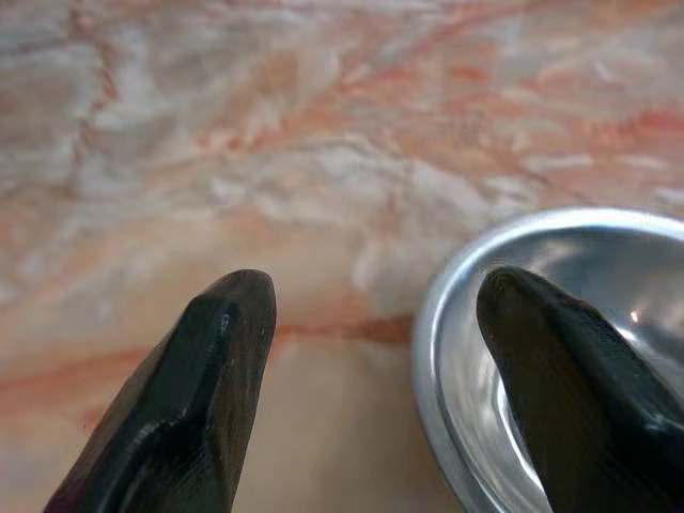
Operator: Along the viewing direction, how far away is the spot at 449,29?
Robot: around 15.0 in
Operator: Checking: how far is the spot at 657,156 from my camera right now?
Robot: around 9.3 in
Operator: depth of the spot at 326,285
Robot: around 8.0 in
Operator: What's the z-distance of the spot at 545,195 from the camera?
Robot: around 8.9 in
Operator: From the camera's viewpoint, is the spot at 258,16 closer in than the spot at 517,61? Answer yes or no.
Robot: no
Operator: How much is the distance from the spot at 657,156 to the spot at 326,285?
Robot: around 7.6 in
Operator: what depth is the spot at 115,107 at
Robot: around 14.1 in
